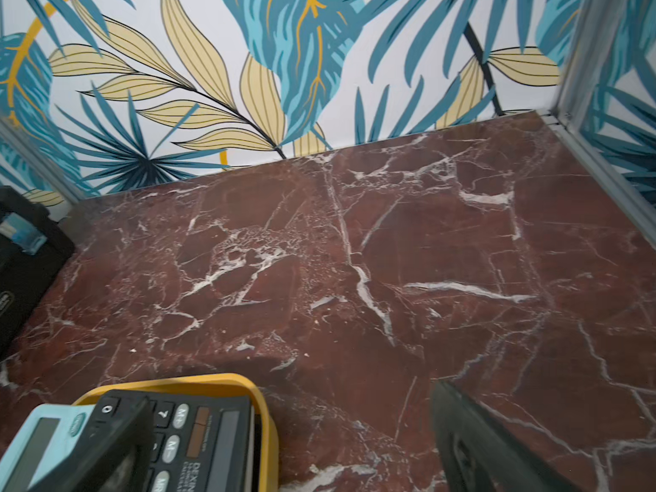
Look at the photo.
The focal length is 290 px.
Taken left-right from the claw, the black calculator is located 9.5 cm to the left.
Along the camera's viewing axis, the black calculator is 22.5 cm out.
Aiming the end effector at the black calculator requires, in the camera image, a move down.
